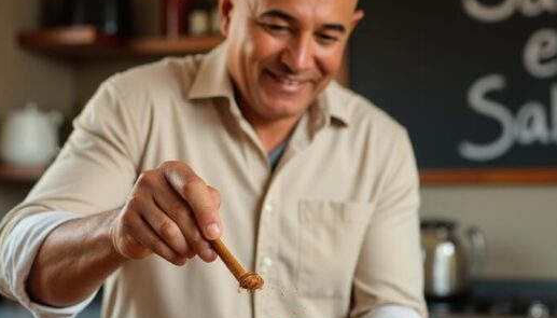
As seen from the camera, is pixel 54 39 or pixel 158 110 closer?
pixel 158 110

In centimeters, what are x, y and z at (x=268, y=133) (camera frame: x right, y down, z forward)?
(-2, -5, 189)

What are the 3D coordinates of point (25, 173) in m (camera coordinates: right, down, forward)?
(-0.83, 0.05, 3.38)

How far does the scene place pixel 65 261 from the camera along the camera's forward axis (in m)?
1.45

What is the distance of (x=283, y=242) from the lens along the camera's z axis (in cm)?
183

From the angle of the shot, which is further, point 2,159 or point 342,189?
point 2,159

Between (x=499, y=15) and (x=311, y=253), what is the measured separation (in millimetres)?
1957

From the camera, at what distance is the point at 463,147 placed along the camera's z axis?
11.6 feet

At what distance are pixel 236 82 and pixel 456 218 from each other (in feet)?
6.23

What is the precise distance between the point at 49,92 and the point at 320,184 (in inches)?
87.3

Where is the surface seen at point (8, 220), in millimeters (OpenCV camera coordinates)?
(-420, 96, 1605)

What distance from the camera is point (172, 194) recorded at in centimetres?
119

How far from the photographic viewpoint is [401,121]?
11.9 ft

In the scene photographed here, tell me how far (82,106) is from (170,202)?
2.88 meters

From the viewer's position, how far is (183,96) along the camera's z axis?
189cm

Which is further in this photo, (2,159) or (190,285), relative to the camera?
(2,159)

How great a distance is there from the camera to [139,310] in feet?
5.86

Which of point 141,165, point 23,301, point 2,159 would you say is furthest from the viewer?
point 2,159

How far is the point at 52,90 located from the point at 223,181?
219cm

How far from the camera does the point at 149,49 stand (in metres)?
3.72

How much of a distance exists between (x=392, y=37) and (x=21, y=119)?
1.32 m

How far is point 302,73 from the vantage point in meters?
1.71

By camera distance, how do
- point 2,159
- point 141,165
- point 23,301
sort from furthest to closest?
point 2,159 → point 141,165 → point 23,301
